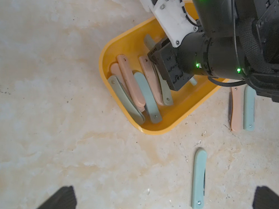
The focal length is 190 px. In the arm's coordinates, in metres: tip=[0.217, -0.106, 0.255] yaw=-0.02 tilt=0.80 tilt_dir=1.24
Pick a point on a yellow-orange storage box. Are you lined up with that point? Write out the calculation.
Yellow-orange storage box: pixel (174, 121)
Going straight down, the gripper lands at: (114, 155)
Error right in the image ~ 0.082 m
Error up in the image ~ 0.049 m
Image right, in the arm's axes = (cos(yaw), sin(yaw)) = (cos(-0.02), sin(-0.02)) = (1.000, -0.020)
Image up, in the arm's axes = (-sin(yaw), cos(yaw)) = (0.020, 1.000)
Move = error right * image right + error up * image up = 0.082 * (1.000, -0.020) + 0.049 * (0.020, 1.000) = (0.083, 0.047) m
Target = tip + move = (0.217, -0.106) + (0.083, 0.047) = (0.300, -0.059) m
Length of the move = sqrt(0.083**2 + 0.047**2) = 0.095 m
Lined up (within 0.02 m)? 0.095 >= 0.02, so no
